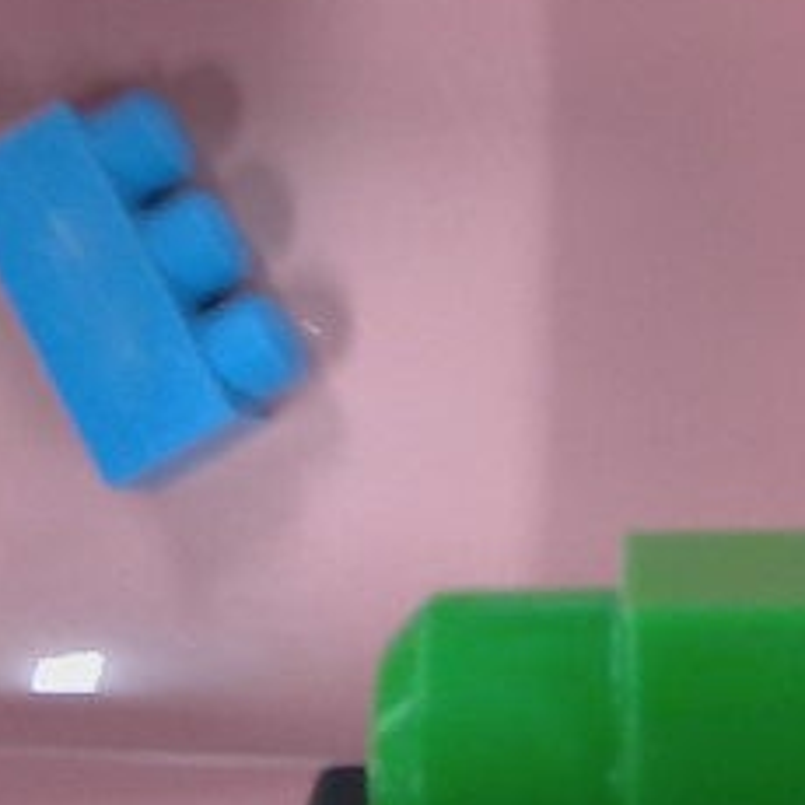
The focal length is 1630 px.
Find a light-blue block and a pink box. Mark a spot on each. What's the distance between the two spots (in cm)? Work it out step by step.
Light-blue block: pixel (117, 264), depth ≈ 42.0 cm
Pink box: pixel (561, 61), depth ≈ 45.3 cm
Gap across the image ≈ 12.7 cm
Depth gap = 45.3 - 42.0 = 3.3 cm
Total distance = √(gap across the image² + depth gap²) = √(12.7² + 3.3²) = 13.1 cm
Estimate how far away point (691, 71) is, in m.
0.450
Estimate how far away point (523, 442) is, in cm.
43.9
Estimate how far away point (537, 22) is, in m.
0.455
